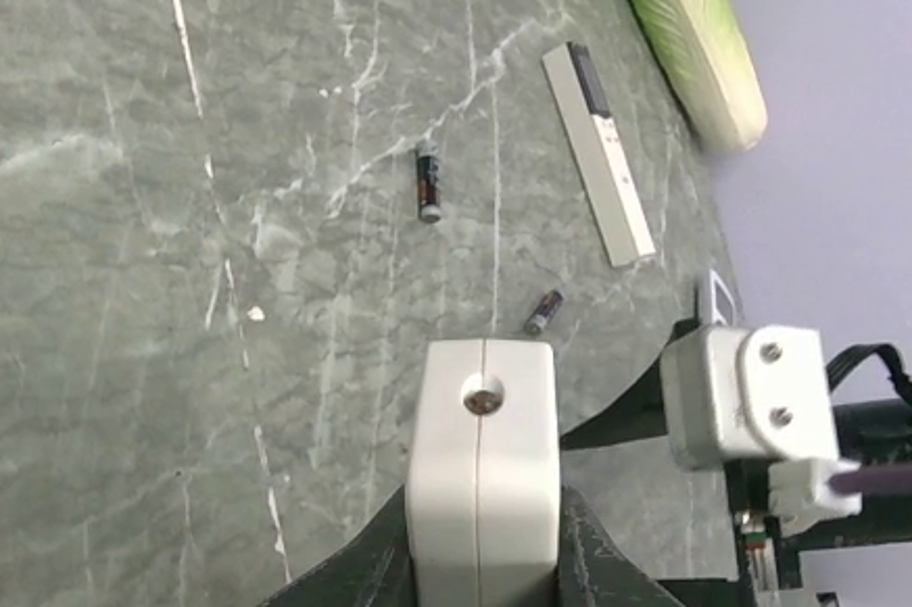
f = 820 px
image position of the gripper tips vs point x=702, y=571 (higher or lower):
Higher.
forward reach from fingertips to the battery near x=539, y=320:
24 cm.
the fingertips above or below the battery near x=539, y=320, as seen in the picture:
Below.
